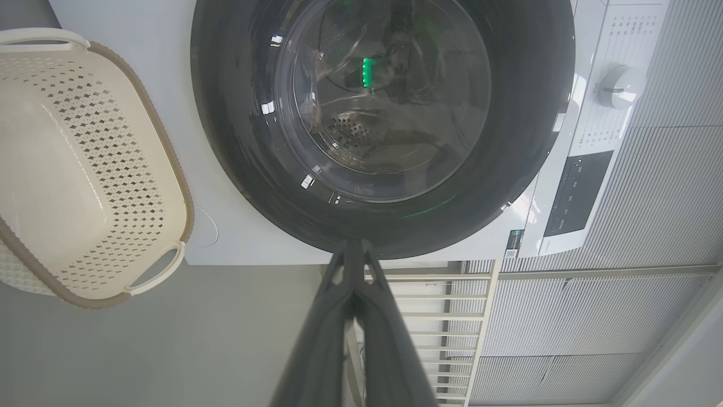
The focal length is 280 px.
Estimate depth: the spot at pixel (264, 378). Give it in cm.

About 94.9 centimeters

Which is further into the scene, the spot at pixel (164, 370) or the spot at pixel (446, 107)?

The spot at pixel (164, 370)

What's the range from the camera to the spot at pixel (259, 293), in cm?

About 94.8 centimeters

